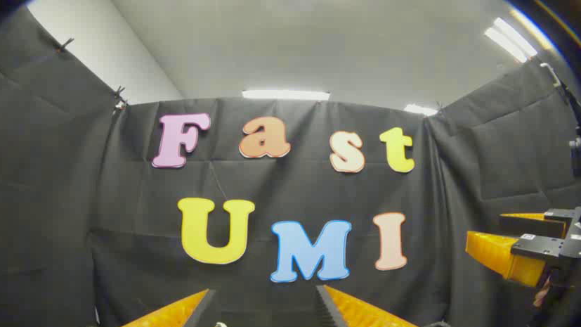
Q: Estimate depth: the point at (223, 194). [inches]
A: 40.5
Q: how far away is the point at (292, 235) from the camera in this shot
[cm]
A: 98.3
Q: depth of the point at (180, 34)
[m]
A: 2.208
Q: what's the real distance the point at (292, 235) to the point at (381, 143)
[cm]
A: 74.1
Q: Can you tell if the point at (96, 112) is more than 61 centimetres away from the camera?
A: yep
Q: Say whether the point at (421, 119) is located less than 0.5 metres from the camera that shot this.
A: nope
